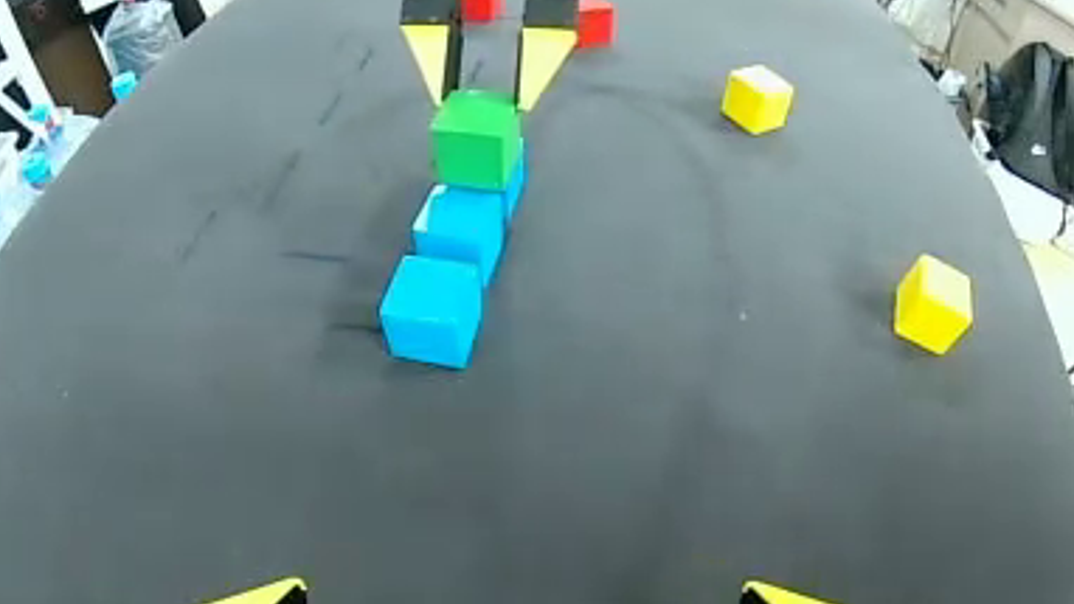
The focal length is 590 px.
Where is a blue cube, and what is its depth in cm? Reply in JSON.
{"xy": [428, 304], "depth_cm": 21.4}
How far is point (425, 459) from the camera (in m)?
0.214
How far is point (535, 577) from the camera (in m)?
0.192
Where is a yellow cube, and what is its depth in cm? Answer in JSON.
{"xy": [934, 307], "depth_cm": 22.1}
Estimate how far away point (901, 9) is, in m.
1.722
